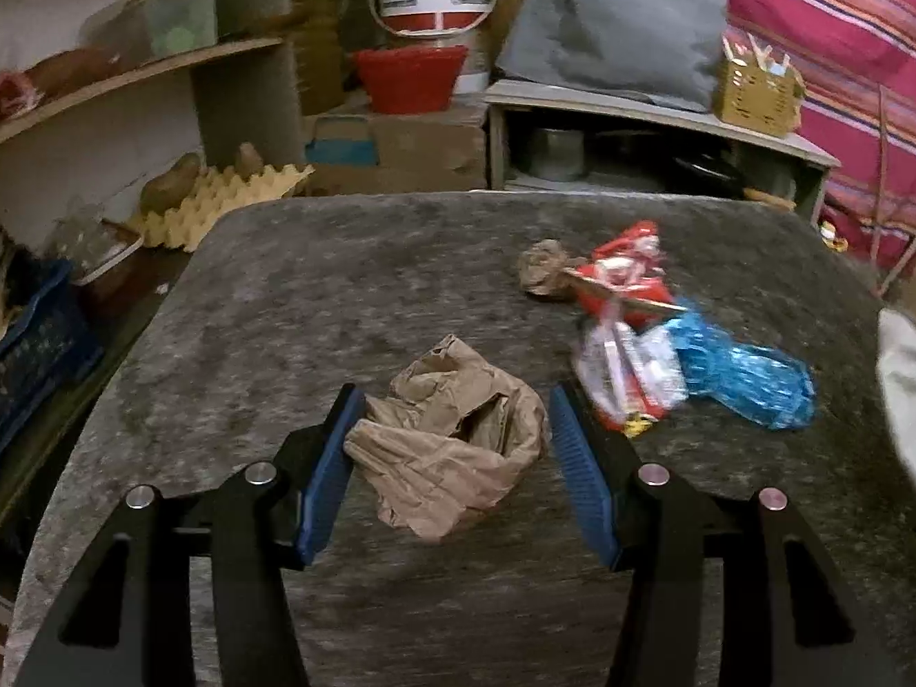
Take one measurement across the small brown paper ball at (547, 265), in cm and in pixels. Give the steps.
Real span: about 4.3 cm
Opposite edges: (541, 298), (553, 239)
Apparent span = sqrt((553 - 541)^2 + (298 - 239)^2) = 60 px
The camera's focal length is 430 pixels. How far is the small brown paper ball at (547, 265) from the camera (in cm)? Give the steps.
Depth = focal length * real span / apparent span = 430 * 4.3 / 60 = 30.8 cm
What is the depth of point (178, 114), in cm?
68.3
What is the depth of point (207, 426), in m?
0.216
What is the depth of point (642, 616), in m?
0.042
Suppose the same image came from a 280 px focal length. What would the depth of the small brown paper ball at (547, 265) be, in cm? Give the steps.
Depth = focal length * real span / apparent span = 280 * 4.3 / 60 = 20.1 cm
